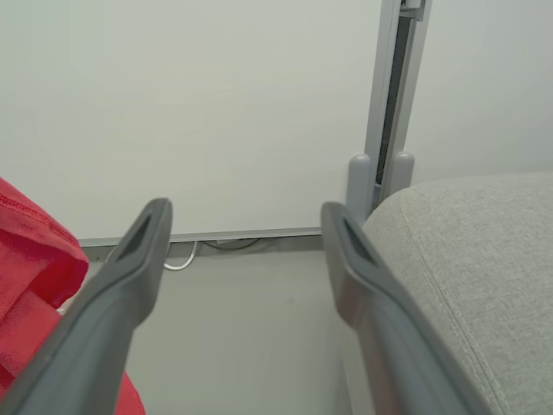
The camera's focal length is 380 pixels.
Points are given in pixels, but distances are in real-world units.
The distance separating the spot at (x=217, y=102) and the spot at (x=498, y=118) is roughly 49.2 cm.
The Euclidean distance from the spot at (x=318, y=191) to the spot at (x=140, y=57) measures 39.6 cm.
As far as I can tell, the spot at (x=498, y=118) is 67.4 cm from the camera.
The straight-line distance between the spot at (x=499, y=14) and the spot at (x=480, y=254) is 46.6 cm.
The spot at (x=480, y=254) appears at a camera distance of 30.4 cm.
